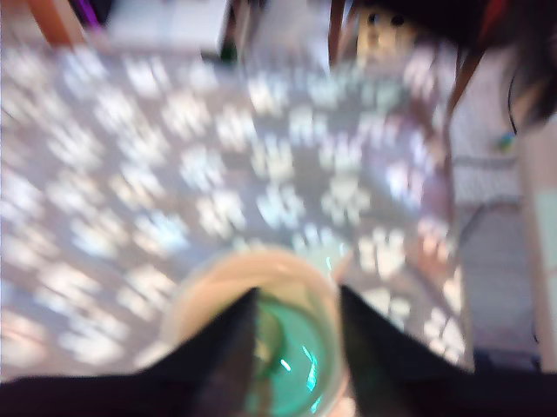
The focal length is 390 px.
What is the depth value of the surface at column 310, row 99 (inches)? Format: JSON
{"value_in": 14.3}
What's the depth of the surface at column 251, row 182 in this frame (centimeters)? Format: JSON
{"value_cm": 32.4}
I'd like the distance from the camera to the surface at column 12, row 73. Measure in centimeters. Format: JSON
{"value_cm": 39.1}
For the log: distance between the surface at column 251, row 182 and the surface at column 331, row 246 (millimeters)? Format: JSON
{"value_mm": 84}
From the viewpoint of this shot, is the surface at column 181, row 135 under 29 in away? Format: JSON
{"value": true}
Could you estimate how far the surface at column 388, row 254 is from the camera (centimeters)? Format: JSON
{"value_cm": 28.9}
